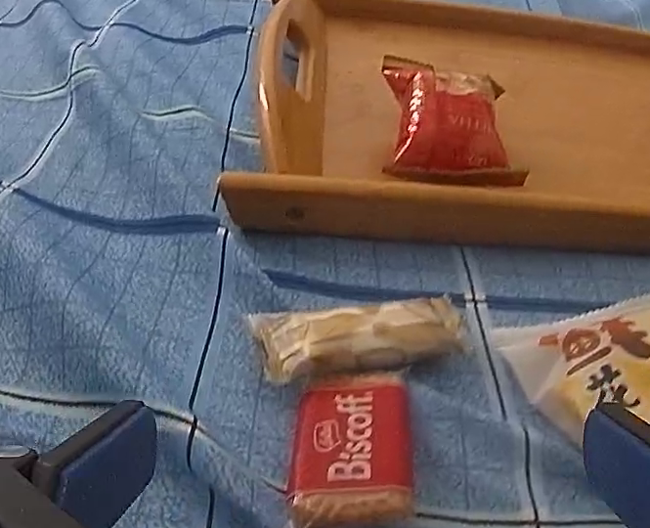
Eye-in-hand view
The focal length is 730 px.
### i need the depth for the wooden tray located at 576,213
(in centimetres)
Somewhere near 29.7 centimetres.

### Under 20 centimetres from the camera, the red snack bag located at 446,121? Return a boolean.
false

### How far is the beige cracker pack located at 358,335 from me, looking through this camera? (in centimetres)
It's roughly 24.2 centimetres from the lens.

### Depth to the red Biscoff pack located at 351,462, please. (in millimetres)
Estimated at 202 millimetres.

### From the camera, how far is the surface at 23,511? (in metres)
That's 0.080 metres.

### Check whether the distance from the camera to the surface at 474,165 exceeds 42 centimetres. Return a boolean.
false

